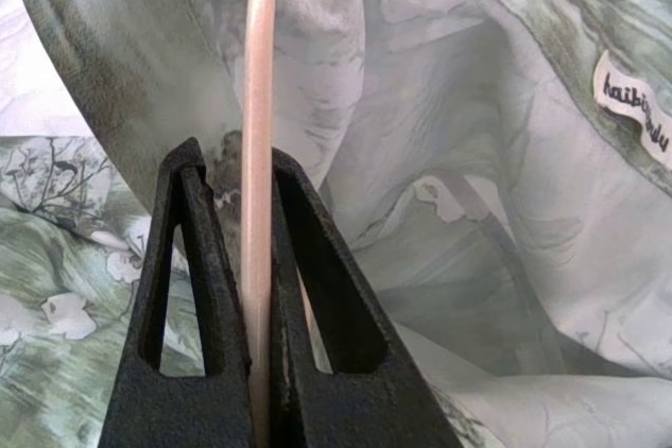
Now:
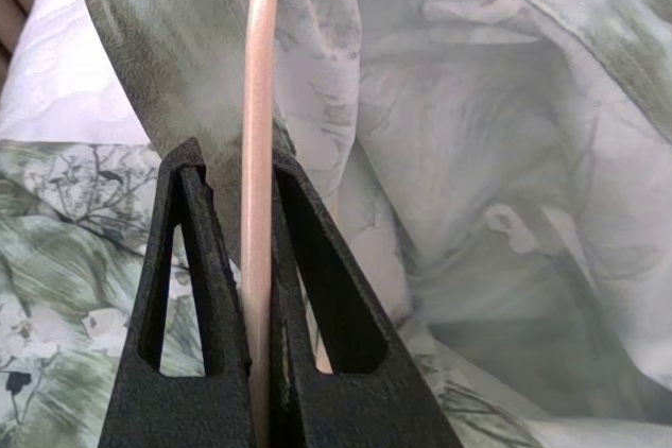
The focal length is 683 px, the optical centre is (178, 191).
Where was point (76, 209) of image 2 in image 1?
[32, 199]
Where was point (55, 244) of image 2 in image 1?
[13, 234]
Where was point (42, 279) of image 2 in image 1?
[2, 268]
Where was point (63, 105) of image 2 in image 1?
[21, 102]
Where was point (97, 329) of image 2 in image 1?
[56, 314]
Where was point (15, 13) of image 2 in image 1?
out of view
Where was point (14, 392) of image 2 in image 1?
out of view
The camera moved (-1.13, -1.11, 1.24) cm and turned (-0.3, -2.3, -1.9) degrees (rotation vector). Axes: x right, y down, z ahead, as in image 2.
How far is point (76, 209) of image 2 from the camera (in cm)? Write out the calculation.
Match in image 1: (32, 199)
Lens distortion: small
Without the rotation = (32, 199) rotated by (0.3, 2.3, 1.9) degrees = (60, 191)
Shift in y = 191 − 209 = -18 px
Pixels from centre = 191 − 191 = 0 px
Depth = (focal length × move down − pixels from centre × move ahead) ÷ shift = (683 × (-1.11) − 0 × 1.24) ÷ (-18) = (-758.13 − 0) ÷ (-18) = -758.13 ÷ (-18) = 42.1 cm
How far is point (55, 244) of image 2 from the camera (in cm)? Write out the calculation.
Match in image 1: (13, 234)
Lens distortion: small
Without the rotation = (13, 234) rotated by (0.3, 2.3, 1.9) degrees = (41, 225)
Shift in y = 225 − 244 = -19 px
Pixels from centre = 225 − 191 = 34 px
Depth = (focal length × move down − pixels from centre × move ahead) ÷ shift = (683 × (-1.11) − 34 × 1.24) ÷ (-19) = (-758.13 − 42.16) ÷ (-19) = -800.29 ÷ (-19) = 42.1 cm
